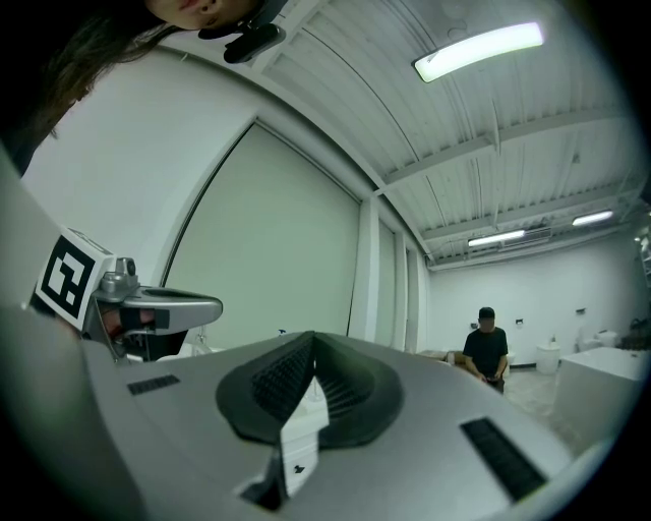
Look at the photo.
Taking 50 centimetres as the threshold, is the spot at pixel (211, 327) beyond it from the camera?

Yes.

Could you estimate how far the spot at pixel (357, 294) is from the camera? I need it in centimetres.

Around 151.6 centimetres.

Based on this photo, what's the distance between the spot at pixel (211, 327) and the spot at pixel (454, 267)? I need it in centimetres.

About 444.0 centimetres, straight-line.

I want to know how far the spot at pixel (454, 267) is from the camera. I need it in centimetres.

It's 299.8 centimetres away.

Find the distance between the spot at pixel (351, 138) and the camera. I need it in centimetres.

It's about 140.8 centimetres away.

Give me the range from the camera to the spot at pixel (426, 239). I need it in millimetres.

The camera is 2618 millimetres from the spot at pixel (426, 239).

